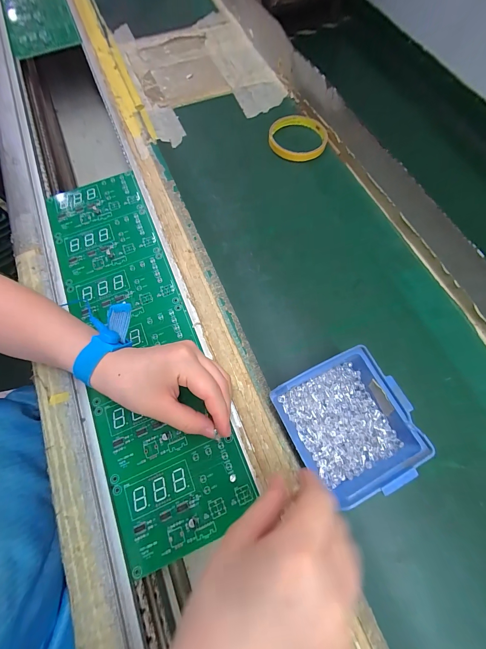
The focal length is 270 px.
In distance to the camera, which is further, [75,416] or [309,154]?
[309,154]

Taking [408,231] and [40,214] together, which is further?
[40,214]

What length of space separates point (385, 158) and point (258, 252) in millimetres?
184

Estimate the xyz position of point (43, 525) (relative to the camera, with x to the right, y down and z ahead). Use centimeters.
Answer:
(-18.6, 18.7, 25.5)

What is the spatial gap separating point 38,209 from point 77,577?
0.424 m

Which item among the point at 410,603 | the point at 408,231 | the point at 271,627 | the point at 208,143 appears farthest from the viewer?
the point at 208,143

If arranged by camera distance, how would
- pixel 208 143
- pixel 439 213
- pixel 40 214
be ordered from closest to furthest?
pixel 439 213
pixel 40 214
pixel 208 143

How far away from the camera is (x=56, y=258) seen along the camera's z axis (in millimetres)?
352

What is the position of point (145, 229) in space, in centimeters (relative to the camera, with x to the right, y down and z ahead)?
(-13.1, -12.7, 36.8)

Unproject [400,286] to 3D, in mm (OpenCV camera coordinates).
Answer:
(181, -44, 315)

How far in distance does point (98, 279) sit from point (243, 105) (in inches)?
14.59

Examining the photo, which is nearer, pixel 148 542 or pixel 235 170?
pixel 148 542

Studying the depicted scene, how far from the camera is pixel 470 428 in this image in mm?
263

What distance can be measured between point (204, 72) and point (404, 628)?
775 millimetres

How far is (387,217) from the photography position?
1.165ft

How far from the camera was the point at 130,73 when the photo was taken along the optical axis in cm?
50.8

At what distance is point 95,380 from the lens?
23.4 cm

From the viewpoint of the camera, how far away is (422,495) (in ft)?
0.801

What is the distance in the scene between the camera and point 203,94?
465mm

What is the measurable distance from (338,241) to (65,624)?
0.529m

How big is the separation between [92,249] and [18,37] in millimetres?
589

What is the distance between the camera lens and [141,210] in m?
0.382

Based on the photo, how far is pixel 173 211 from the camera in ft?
1.199
